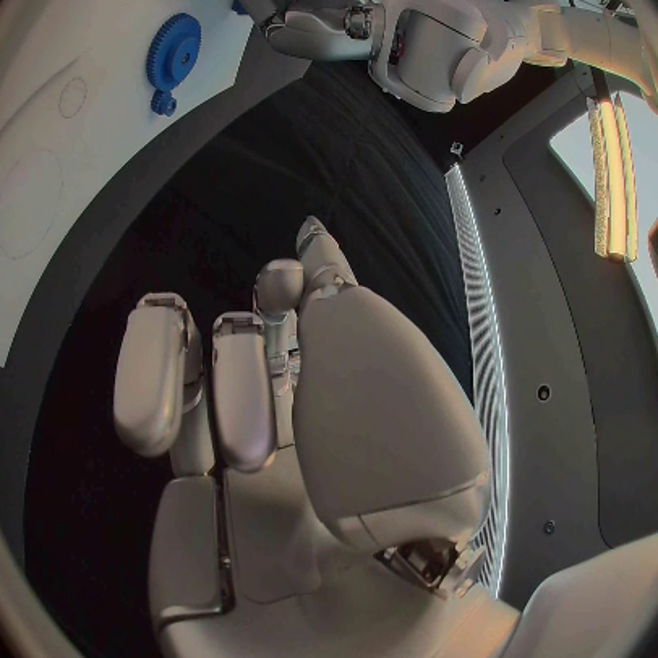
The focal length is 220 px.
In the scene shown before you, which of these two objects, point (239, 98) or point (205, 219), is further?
point (205, 219)

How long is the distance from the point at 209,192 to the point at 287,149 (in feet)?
1.322

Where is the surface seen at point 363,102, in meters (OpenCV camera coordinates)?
(0.303, -1.609, 1.520)

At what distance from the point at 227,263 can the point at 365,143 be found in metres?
1.212

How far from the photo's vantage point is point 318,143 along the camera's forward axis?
0.924 metres

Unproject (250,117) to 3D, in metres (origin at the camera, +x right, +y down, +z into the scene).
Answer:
(-0.333, -0.696, 0.705)

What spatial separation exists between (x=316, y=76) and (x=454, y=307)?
167.4 centimetres

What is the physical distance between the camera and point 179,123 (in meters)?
0.191

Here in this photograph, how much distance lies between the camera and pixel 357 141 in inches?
46.21

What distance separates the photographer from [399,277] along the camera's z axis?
40.15 inches

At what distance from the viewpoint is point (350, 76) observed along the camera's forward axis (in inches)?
62.76

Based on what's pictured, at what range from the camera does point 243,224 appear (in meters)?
0.599

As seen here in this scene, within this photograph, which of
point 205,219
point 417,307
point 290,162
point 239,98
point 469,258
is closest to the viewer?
point 239,98

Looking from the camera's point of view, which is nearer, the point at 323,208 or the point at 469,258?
the point at 323,208

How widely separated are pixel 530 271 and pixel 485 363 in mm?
686

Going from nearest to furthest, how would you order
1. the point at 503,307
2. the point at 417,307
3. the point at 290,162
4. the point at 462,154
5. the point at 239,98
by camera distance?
the point at 239,98 < the point at 290,162 < the point at 417,307 < the point at 503,307 < the point at 462,154

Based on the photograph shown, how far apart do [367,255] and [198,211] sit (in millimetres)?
663

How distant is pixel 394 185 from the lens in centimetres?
130.1

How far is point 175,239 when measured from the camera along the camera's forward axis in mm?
467

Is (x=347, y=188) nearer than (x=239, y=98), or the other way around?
(x=239, y=98)

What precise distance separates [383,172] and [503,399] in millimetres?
1441

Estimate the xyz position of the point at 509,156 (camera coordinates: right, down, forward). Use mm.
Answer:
(1927, -1447, 1544)

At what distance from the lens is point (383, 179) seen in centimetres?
122.0
